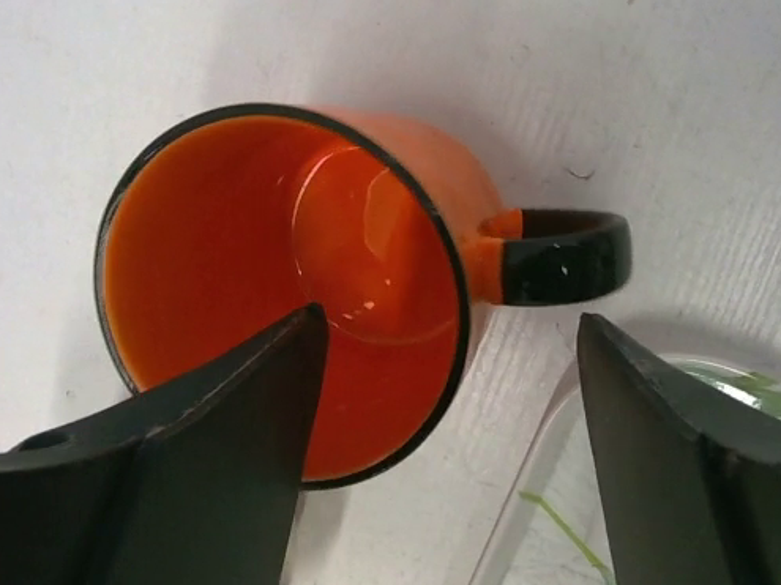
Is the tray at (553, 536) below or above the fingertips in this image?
Below
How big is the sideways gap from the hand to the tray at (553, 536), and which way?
Right: 36 millimeters
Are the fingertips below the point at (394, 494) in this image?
No
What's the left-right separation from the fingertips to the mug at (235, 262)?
Left: 63 millimeters
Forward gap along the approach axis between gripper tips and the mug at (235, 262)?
Roughly 29 millimeters
